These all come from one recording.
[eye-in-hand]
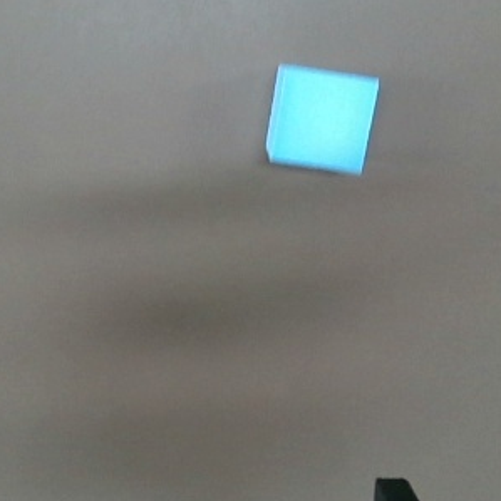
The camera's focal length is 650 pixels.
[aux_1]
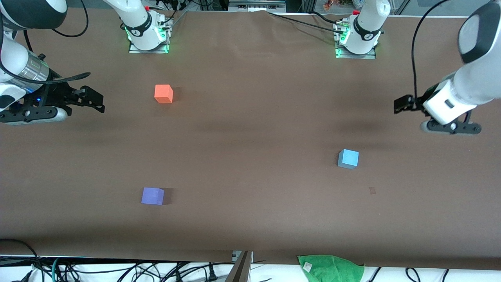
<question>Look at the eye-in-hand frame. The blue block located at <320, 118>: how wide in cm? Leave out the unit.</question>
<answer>6.9</answer>
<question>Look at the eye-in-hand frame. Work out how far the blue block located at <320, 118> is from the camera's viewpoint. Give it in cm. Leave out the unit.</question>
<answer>44.3</answer>
